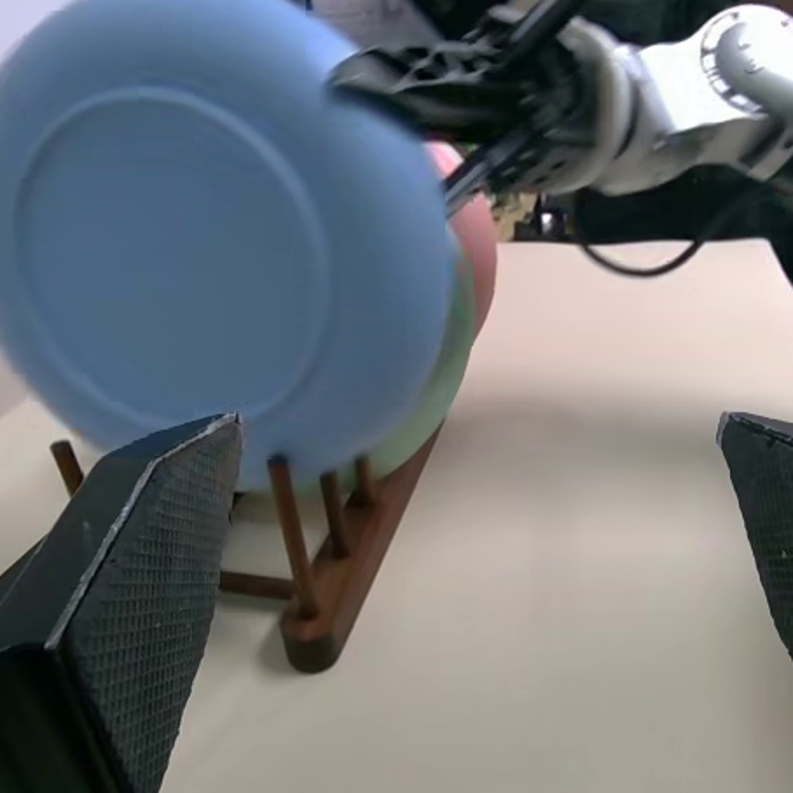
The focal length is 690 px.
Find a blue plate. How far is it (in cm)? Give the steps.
Pixel: (201, 234)
Edges: (52, 18), (357, 453)
Apparent size = sqrt((357 - 52)^2 + (453 - 18)^2) = 531 px
True size ≈ 16.8 cm
Distance = focal length * true size / apparent size = 690 * 16.8 / 531 = 21.8 cm
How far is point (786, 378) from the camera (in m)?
0.429
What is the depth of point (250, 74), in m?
0.196
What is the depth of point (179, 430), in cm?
8.9
